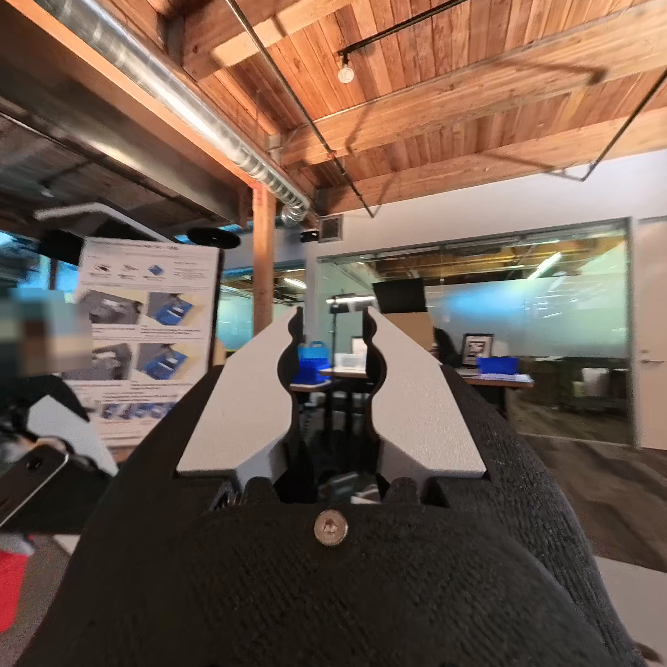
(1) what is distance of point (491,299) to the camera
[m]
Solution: Roughly 3.51 meters.
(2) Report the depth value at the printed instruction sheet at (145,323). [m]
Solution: 0.61 meters from the camera.
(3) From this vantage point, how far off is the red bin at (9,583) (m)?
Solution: Close to 0.33 meters.
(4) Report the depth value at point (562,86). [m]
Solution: Its depth is about 2.16 meters.
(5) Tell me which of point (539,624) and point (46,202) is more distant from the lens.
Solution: Farther: point (46,202)
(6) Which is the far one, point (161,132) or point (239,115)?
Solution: I think point (239,115).
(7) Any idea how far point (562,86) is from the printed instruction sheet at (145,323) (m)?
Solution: Around 3.27 meters, point to point.
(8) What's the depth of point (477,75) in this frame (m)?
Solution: It's 2.37 meters away.
